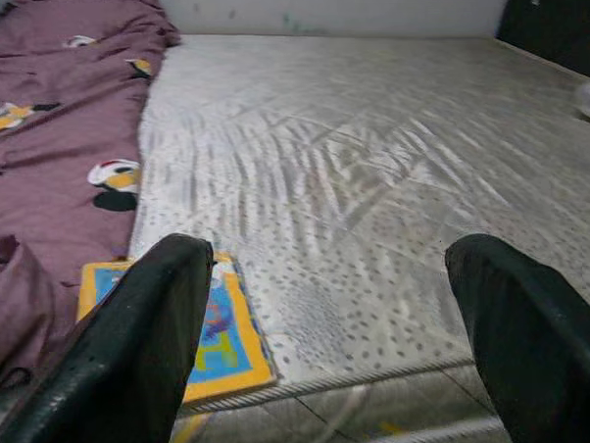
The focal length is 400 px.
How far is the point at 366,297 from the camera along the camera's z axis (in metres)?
0.438

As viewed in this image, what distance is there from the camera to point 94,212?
50.6cm

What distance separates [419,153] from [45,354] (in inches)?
24.61

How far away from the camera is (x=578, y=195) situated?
0.636 metres

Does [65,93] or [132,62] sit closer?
[65,93]

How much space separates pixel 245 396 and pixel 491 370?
295mm

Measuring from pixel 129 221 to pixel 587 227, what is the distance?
2.073 ft

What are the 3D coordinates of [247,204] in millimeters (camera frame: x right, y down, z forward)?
(-67, -24, 567)

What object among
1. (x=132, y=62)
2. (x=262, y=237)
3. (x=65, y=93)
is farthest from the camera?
(x=132, y=62)

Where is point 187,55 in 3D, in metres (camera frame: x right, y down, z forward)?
(-0.299, -0.464, 1.118)

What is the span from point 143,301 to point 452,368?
14.87 inches

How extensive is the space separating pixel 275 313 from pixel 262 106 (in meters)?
0.558

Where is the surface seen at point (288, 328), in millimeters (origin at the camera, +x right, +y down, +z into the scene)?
(-6, 108, 400)

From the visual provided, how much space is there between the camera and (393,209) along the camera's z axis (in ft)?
1.885

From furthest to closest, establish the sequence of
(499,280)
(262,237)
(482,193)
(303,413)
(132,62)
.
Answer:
(132,62)
(482,193)
(262,237)
(303,413)
(499,280)

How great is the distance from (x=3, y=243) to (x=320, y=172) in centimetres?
42.8

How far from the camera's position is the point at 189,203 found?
1.849 ft

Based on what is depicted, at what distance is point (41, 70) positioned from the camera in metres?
0.867

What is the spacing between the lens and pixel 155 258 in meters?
0.079

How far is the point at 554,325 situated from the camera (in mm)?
63

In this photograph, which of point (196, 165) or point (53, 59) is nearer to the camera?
point (196, 165)

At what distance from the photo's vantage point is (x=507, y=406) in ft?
0.251

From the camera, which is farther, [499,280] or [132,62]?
[132,62]
